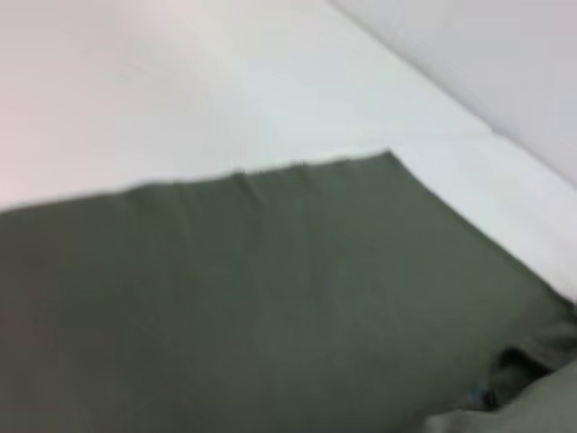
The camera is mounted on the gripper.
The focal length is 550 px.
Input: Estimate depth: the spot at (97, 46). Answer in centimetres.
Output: The spot at (97, 46) sits about 57.9 cm away.
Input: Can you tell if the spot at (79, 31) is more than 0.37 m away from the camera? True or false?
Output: true
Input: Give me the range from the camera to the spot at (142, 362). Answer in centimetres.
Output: I'd say 30.2 cm.
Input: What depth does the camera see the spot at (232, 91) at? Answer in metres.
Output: 0.625 m from the camera.
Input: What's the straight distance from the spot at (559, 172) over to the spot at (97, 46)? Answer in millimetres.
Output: Just about 695 mm.
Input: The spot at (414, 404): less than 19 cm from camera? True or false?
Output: false
